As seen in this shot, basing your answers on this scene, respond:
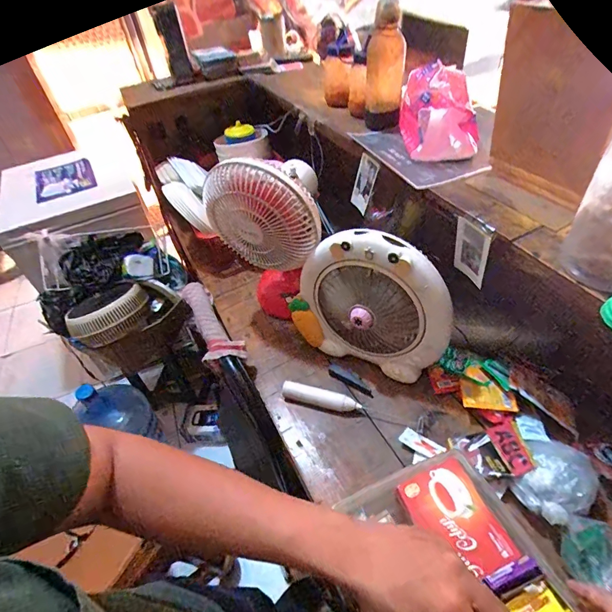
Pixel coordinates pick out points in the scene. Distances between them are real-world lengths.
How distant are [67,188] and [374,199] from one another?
1.237 metres

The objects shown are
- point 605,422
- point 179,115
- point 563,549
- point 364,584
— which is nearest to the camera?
point 364,584

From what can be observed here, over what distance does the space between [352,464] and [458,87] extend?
0.610 m

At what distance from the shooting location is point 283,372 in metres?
0.730

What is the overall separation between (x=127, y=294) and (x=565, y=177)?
111.7 cm

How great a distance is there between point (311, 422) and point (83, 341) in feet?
2.811

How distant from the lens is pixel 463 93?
0.625 meters

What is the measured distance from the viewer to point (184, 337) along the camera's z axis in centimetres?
141.8

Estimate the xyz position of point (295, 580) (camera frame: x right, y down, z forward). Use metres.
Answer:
(-0.033, 0.861, 1.230)

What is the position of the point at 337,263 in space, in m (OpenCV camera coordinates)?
(0.049, -0.065, 0.602)

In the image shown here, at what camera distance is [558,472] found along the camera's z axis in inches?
19.53

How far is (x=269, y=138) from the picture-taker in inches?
38.91

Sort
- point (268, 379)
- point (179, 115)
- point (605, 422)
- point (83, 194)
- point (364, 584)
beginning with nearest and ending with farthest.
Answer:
point (364, 584) → point (605, 422) → point (268, 379) → point (179, 115) → point (83, 194)

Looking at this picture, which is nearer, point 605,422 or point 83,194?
point 605,422

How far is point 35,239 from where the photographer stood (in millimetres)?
1154

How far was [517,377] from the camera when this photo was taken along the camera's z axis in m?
0.635

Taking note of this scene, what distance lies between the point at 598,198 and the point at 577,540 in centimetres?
39.3

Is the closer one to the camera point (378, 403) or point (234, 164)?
point (234, 164)

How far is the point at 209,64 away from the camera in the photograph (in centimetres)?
97.2

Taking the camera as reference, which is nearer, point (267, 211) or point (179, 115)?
point (267, 211)

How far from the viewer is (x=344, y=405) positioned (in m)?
0.650

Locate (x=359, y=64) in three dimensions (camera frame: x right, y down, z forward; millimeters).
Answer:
(100, -446, 724)

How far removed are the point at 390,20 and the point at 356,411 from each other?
60.0 cm
